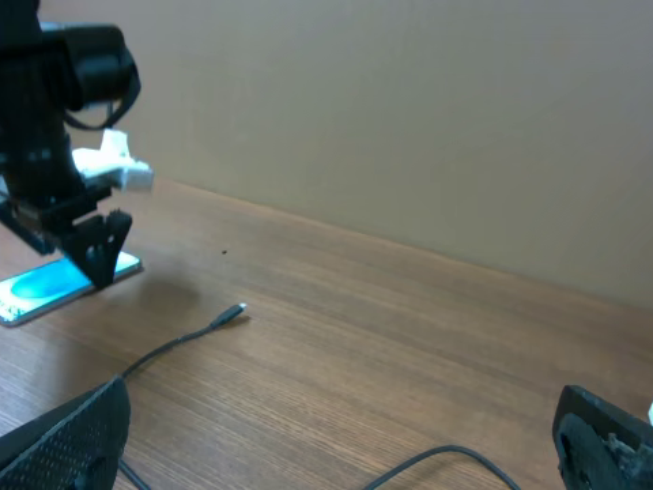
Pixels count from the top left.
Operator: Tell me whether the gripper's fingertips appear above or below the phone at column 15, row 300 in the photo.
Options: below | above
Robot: below
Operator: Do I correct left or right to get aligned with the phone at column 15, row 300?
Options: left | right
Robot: left
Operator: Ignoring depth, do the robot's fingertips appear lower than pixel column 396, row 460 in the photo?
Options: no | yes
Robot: no
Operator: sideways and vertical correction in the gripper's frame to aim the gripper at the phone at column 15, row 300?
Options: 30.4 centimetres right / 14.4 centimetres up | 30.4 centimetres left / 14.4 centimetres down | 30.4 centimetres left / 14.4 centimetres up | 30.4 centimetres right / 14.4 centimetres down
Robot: 30.4 centimetres left / 14.4 centimetres down
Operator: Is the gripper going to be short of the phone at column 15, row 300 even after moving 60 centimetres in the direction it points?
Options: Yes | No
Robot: No
